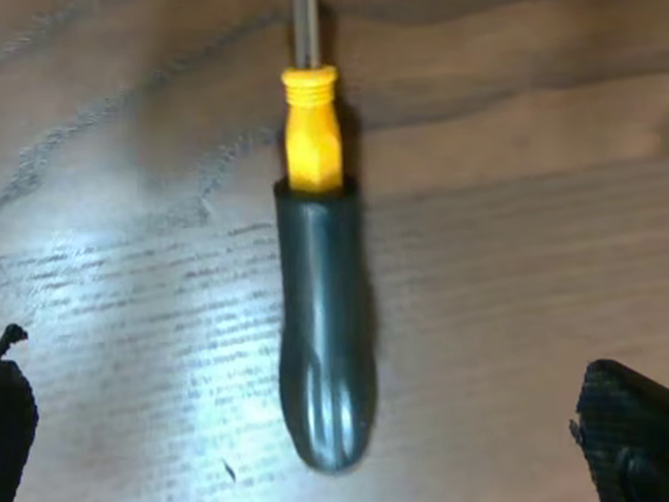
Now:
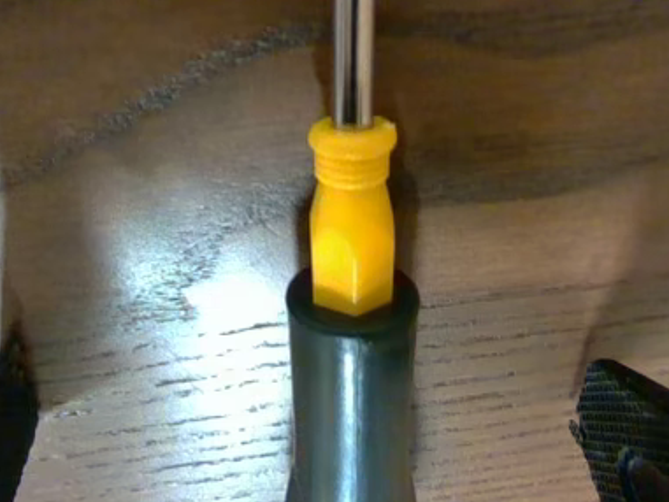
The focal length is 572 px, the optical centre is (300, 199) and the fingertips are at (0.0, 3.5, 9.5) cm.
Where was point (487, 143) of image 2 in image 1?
[401, 84]
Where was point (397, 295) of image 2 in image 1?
[346, 182]
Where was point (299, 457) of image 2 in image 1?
[288, 314]
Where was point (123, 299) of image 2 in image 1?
[159, 210]
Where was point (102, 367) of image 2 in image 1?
[144, 264]
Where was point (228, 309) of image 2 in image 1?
[234, 214]
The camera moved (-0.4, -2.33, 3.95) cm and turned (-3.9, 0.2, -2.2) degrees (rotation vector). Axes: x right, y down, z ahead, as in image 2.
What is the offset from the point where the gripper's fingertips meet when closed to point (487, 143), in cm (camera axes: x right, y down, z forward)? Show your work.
Same point in image 1: (401, 84)
Lens distortion: small
Corrected for the turn = (401, 84) rotated by (3.9, -0.2, 2.2) degrees = (406, 47)
Shift in y = 47 − 143 = -96 px
Pixels from centre = 47 − 199 = -152 px
Depth = (focal length × move down − pixels from centre × move ahead) / shift = (572 × (-2.33) − (-152) × 3.95) / (-96) = (-1332.76 − (-600.4)) / (-96) = -732.36 / (-96) = 7.6 cm
Right of the camera = (x − centre x) × depth / focal length = (487 − 300) × 7.6 / 572 = 2.5 cm
Down from the camera = (y − centre y) × depth / focal length = (143 − 199) × 7.6 / 572 = -0.7 cm
From the fingertips = (right, down, depth) − fingertips = (2.5, -0.7, 7.6) − (0.0, 3.5, 9.5) = (2.5, -4.2, -1.9) cm
Between the fingers? no
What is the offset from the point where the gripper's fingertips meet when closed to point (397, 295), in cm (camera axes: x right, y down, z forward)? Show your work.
Same point in image 1: (346, 182)
Lens distortion: small
Corrected for the turn = (346, 182) rotated by (3.9, -0.2, 2.2) degrees = (346, 145)
Shift in y = 145 − 295 = -150 px
Pixels from centre = 145 − 199 = -54 px
Depth = (focal length × move down − pixels from centre × move ahead) / shift = (572 × (-2.33) − (-54) × 3.95) / (-150) = (-1332.76 − (-213.3)) / (-150) = -1119.46 / (-150) = 7.5 cm
Right of the camera = (x − centre x) × depth / focal length = (397 − 300) × 7.5 / 572 = 1.3 cm
Down from the camera = (y − centre y) × depth / focal length = (295 − 199) × 7.5 / 572 = 1.3 cm
From the fingertips = (right, down, depth) − fingertips = (1.3, 1.3, 7.5) − (0.0, 3.5, 9.5) = (1.3, -2.2, -2.0) cm
Between the fingers? no
